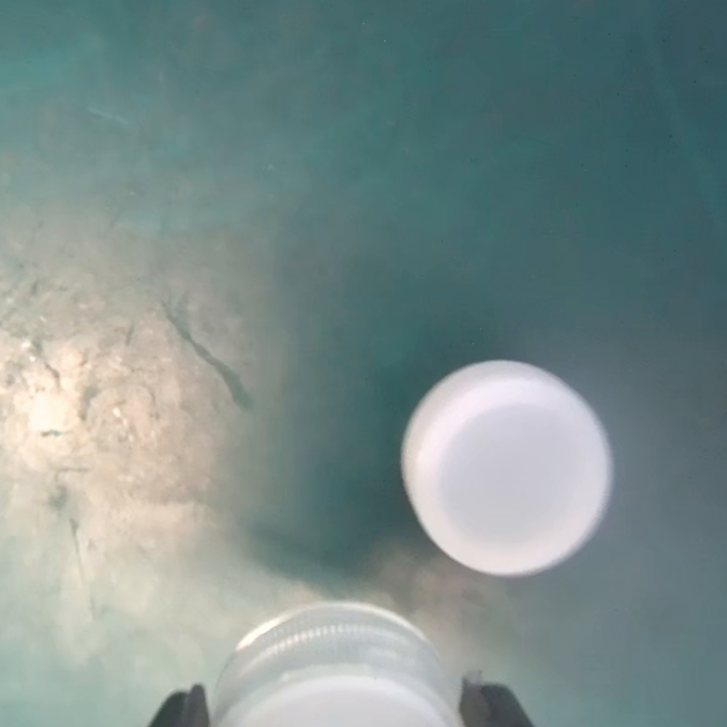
Grasp planning: width of the white cap at (508, 446)?
[A] 14 cm [B] 4 cm [C] 7 cm
Answer: B
